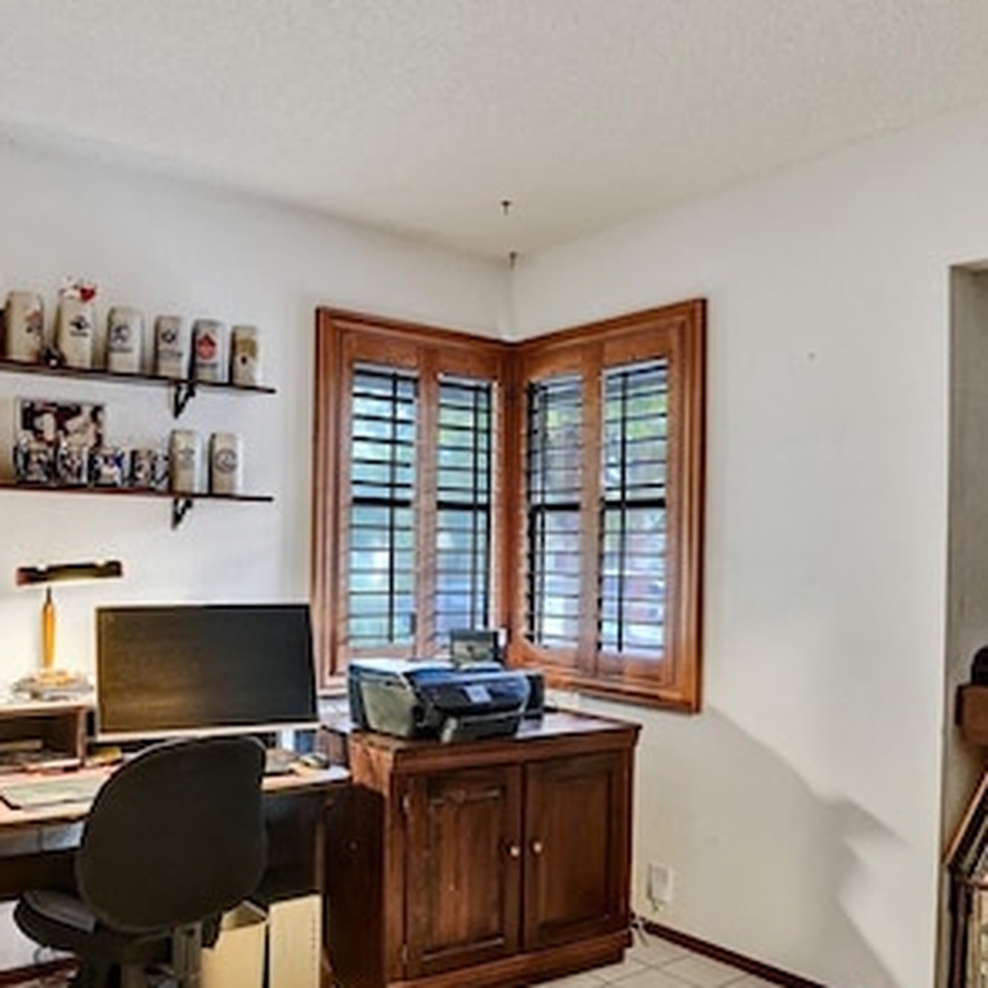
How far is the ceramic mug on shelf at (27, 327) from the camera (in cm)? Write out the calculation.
Endpoints: (25, 289), (25, 364)
Actual size: about 23.1 cm
Size in pixels = 364 - 289 = 75 px
Focal length: about 1040 px
Depth = focal length * actual size / size in pixels = 1040 * 23.1 / 75 = 320.3 cm
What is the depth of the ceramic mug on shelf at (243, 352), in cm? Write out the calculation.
Endpoints: (245, 324), (245, 389)
Actual size: about 22.6 cm
Size in pixels = 389 - 324 = 65 px
Depth = focal length * actual size / size in pixels = 1040 * 22.6 / 65 = 361.6 cm
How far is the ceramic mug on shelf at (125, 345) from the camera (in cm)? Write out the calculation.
Endpoints: (125, 306), (125, 374)
Actual size: about 22.4 cm
Size in pixels = 374 - 306 = 68 px
Depth = focal length * actual size / size in pixels = 1040 * 22.4 / 68 = 342.6 cm
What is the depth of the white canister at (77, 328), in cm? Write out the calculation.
Endpoints: (75, 285), (75, 369)
Actual size: about 27.0 cm
Size in pixels = 369 - 285 = 84 px
Depth = focal length * actual size / size in pixels = 1040 * 27.0 / 84 = 334.3 cm
